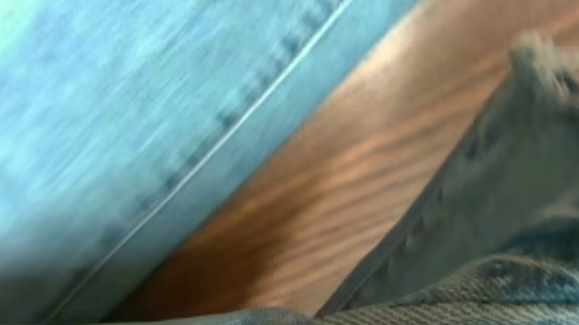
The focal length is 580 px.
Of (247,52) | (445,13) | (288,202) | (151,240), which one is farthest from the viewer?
(151,240)

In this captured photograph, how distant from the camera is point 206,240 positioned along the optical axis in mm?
296

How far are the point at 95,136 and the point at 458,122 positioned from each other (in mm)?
170

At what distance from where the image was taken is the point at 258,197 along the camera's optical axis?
0.279 meters

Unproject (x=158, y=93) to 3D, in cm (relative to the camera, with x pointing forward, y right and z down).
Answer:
(27.1, -5.9, -3.1)

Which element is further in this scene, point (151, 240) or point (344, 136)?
point (151, 240)

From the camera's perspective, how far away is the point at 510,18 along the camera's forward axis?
0.224 m

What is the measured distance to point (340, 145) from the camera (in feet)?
0.852

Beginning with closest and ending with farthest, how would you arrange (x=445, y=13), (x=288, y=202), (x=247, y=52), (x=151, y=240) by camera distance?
(x=445, y=13)
(x=247, y=52)
(x=288, y=202)
(x=151, y=240)

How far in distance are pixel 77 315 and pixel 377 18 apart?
0.747ft

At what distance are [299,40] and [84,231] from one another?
15.3cm

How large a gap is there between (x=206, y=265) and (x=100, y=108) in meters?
0.093

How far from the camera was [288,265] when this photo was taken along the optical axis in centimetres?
28.8

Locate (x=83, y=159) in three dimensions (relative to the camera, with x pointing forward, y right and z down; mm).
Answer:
(292, -101, -1)

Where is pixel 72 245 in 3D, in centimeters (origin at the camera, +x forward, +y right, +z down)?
(31.1, -11.4, 4.4)

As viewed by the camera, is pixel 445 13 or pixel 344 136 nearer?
pixel 445 13

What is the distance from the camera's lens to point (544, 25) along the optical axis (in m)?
0.221

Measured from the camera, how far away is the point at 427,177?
0.254 m

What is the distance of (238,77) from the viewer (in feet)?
0.850

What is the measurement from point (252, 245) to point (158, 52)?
0.334 ft

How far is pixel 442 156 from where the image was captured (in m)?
0.249

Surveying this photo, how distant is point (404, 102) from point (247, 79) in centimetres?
6.9
